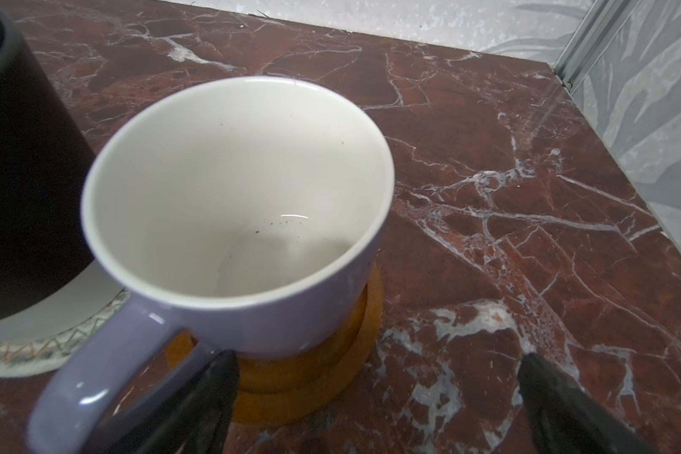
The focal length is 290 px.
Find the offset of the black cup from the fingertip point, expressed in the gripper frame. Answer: left: 4.1 inches / up: 2.3 inches / forward: 1.0 inches
